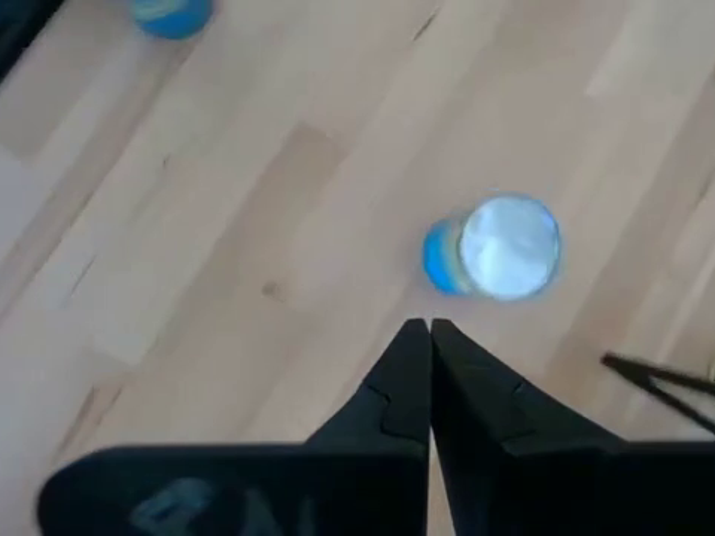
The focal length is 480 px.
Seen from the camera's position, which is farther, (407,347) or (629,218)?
(629,218)

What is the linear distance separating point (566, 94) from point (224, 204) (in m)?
0.301

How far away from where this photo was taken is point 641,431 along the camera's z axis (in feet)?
1.343

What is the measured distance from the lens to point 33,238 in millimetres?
360

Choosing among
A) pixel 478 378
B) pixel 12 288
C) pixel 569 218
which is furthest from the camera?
pixel 569 218

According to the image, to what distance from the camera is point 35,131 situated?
0.362 m

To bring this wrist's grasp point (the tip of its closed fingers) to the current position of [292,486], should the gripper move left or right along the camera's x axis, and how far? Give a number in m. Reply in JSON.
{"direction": "left", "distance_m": 0.021}

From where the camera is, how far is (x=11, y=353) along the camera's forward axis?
35.7 centimetres

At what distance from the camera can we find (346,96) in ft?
1.270

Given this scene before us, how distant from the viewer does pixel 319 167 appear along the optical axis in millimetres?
384

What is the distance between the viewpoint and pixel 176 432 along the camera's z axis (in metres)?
0.368

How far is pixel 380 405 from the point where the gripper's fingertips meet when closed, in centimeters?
4.4

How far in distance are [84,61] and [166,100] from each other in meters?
0.064

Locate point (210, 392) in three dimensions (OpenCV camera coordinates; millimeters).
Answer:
(-110, 93, 371)

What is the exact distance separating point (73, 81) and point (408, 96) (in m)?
0.253

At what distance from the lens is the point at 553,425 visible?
0.061 metres

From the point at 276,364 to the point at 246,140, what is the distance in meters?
0.173

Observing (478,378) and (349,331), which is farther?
(349,331)

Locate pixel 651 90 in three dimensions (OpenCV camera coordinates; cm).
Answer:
(26.3, -15.9, 41.7)

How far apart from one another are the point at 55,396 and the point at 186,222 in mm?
156

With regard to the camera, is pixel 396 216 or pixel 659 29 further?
pixel 659 29

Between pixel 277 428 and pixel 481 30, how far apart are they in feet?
1.191

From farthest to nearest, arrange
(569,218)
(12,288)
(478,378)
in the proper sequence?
(569,218)
(12,288)
(478,378)

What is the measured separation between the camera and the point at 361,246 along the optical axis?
386mm

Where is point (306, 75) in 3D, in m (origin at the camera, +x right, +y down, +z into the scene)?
(-0.040, -0.152, 0.384)

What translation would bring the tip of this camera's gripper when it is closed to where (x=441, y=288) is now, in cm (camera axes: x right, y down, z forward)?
(5.1, -0.2, 27.5)

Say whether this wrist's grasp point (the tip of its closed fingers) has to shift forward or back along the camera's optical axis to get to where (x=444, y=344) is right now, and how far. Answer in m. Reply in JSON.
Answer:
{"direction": "back", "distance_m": 0.018}
